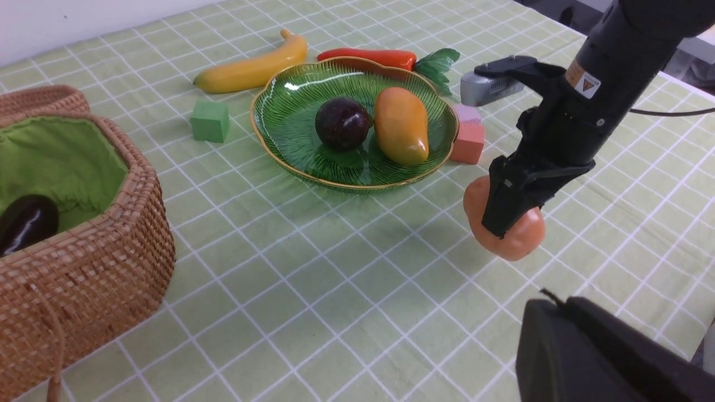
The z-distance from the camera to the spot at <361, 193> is 21 in.
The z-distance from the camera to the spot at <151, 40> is 28 in.
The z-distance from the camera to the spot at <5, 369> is 14 in.
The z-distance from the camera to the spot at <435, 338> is 17 in.
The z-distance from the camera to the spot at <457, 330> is 17 in.
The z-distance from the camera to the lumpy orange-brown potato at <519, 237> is 18 in.
